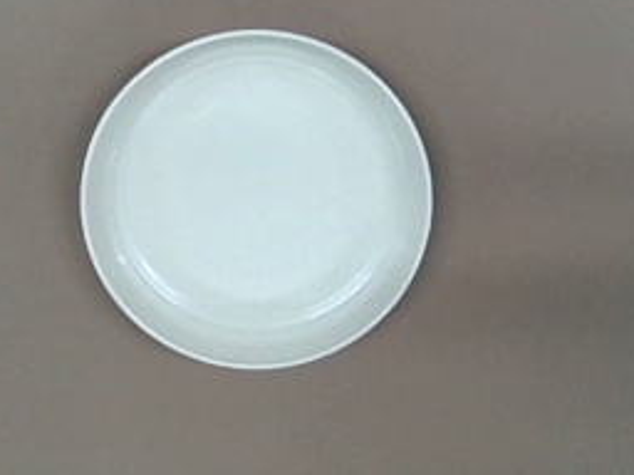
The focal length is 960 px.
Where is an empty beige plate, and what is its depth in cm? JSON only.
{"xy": [256, 201], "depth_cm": 56.1}
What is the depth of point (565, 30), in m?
0.546
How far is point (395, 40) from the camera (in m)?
0.545
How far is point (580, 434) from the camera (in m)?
0.602
